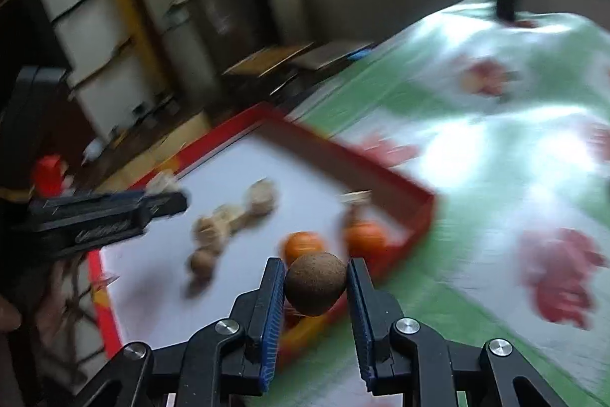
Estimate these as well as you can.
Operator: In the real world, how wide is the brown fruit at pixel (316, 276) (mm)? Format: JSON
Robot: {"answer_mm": 21}
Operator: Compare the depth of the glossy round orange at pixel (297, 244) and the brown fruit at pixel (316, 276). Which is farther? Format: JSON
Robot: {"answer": "glossy round orange"}
